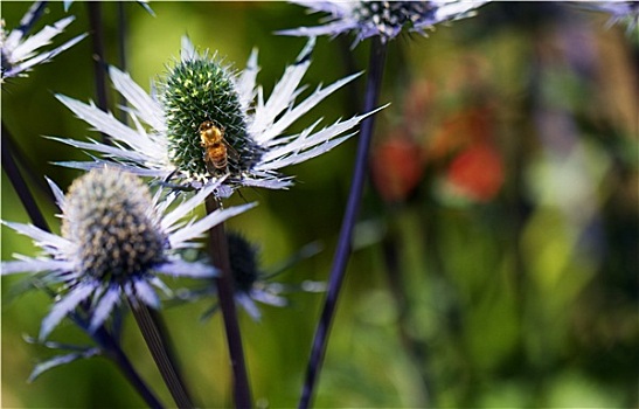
Input: What would you say the width of the textured flower cone located at <200, 108> is? Roughly is fine.
Output: Approx. 2 cm.
Input: Which is larger when measured along its greatest length, the bee located at <214, 146> or the sea holly flower located at <213, 125>?
Output: The sea holly flower.
Input: How far back from the lens is the textured flower cone located at <200, 108>? Roughly is fine.
Output: Approx. 32 cm.
Input: How long is the textured flower cone located at <200, 108> from one end to the other? Roughly is fine.
Output: Approx. 3 cm.
